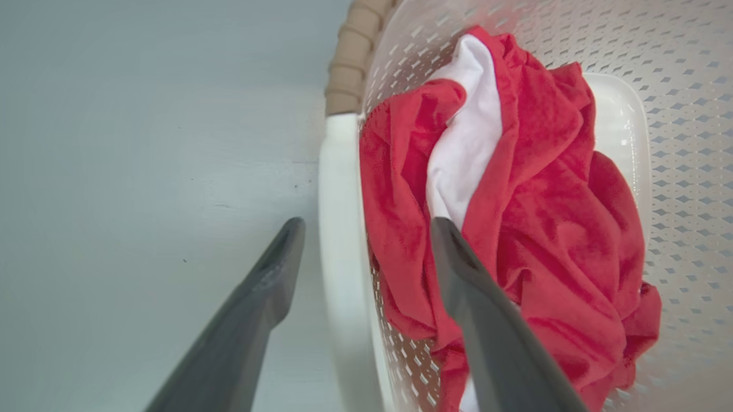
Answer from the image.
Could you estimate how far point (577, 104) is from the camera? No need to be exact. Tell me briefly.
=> About 157 mm from the camera.
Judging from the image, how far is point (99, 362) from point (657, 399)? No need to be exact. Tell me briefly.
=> approx 355 mm
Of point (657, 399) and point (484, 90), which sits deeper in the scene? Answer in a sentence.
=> Point (657, 399) is the more distant one.
